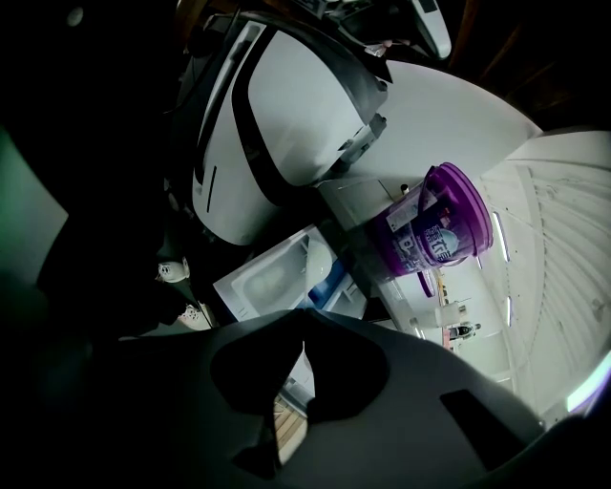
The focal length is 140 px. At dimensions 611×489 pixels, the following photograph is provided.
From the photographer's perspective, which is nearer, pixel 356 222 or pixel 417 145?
pixel 356 222

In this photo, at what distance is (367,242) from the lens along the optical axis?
214mm

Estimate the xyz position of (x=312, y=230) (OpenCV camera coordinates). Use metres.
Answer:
(0.009, -0.012, 0.210)

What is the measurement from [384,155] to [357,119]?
1119 millimetres

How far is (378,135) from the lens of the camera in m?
0.878

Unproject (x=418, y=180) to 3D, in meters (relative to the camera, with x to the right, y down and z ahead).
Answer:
(1.045, -0.542, 1.099)

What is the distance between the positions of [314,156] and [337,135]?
8.9 centimetres

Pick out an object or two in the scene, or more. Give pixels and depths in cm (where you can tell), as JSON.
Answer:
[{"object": "purple tub", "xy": [439, 225], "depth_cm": 15.8}, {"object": "drawer", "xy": [277, 277]}]

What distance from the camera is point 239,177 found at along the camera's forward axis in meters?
0.409

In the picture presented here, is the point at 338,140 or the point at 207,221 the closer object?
the point at 338,140

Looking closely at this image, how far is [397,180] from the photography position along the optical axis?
1.195 meters

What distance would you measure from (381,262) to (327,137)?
1.128 ft

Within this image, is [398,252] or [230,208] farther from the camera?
[230,208]

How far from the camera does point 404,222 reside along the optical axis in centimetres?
20.0

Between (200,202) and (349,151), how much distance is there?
94.6 cm

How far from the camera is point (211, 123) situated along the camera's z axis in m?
0.308

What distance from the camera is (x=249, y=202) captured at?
478 mm

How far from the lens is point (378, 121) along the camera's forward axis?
742 millimetres
